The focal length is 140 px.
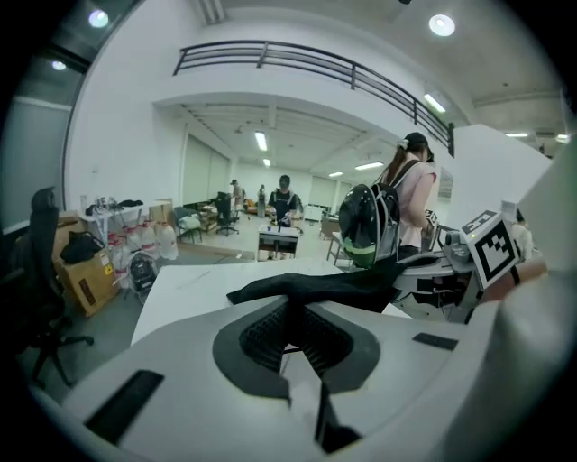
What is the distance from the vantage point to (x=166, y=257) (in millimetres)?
1450

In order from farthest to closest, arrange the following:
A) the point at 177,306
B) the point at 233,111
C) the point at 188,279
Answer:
the point at 233,111 → the point at 188,279 → the point at 177,306

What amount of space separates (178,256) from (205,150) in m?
3.197

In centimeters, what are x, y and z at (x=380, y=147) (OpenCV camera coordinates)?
(207.7, -188.4, 259.3)

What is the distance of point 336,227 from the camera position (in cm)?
418.8

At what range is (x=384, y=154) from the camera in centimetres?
286.4

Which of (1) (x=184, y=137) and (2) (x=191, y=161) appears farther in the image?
(2) (x=191, y=161)

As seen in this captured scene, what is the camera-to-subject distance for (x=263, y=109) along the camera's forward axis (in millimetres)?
1996

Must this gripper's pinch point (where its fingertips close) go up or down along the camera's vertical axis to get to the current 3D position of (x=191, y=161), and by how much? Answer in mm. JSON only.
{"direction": "up", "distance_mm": 1718}

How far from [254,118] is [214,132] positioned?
154.0 centimetres

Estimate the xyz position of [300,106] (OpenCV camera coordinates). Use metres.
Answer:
(0.138, -1.742, 1.565)

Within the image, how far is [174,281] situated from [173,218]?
290.3 centimetres

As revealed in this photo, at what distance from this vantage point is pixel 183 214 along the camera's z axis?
245.4cm

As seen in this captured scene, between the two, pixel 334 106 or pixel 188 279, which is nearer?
pixel 188 279

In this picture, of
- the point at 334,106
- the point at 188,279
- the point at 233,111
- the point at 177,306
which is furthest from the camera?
the point at 233,111

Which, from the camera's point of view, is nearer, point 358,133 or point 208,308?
point 208,308

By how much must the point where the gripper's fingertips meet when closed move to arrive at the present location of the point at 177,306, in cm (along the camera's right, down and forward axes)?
(-28.7, 13.9, 14.1)

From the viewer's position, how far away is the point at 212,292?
1.088ft

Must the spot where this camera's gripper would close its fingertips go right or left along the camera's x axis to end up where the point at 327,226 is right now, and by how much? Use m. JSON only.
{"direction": "right", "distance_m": 1.151}

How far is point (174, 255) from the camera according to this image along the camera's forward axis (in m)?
1.526

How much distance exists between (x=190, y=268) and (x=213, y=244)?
8.749ft

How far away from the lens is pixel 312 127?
98.20 inches

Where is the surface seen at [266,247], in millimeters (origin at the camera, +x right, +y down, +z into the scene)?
(-385, 308, 2118)

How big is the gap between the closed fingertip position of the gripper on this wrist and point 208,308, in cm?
30.7

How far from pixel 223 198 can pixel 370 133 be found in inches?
135.97

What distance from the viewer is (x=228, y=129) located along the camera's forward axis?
2.842 meters

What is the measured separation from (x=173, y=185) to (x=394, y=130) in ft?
13.748
